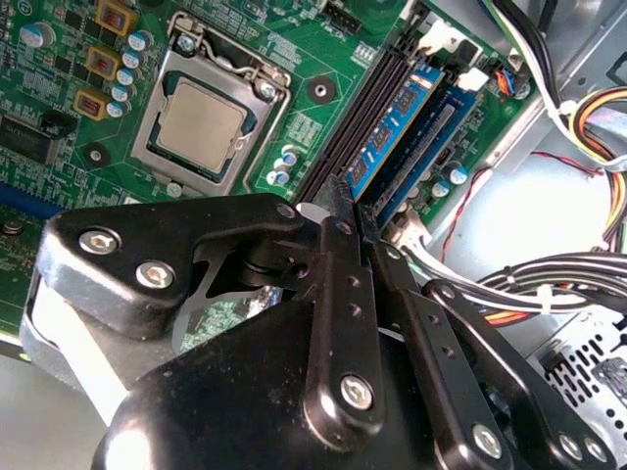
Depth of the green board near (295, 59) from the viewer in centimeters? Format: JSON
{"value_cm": 15.5}

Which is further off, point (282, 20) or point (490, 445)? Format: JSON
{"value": "point (282, 20)"}

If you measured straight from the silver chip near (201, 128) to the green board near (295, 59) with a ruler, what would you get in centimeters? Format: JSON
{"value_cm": 4.8}

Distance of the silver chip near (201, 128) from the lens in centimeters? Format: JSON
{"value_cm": 16.4}

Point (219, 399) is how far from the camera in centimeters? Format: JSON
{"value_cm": 6.2}

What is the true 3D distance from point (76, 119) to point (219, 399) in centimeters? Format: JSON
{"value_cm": 15.4}

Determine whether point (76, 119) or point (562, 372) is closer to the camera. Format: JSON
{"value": "point (76, 119)"}

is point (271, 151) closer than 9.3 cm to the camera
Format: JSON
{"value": false}

